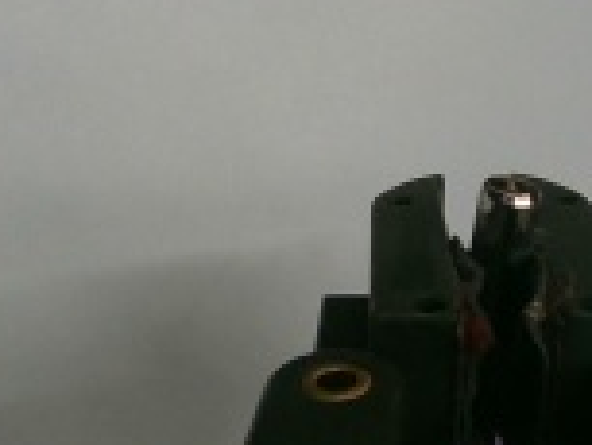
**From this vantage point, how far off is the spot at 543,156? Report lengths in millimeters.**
182mm.

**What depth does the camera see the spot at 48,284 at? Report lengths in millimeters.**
130mm.

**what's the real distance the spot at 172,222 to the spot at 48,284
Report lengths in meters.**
0.02m.

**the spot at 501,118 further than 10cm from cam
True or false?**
True.

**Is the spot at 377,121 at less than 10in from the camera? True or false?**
True.

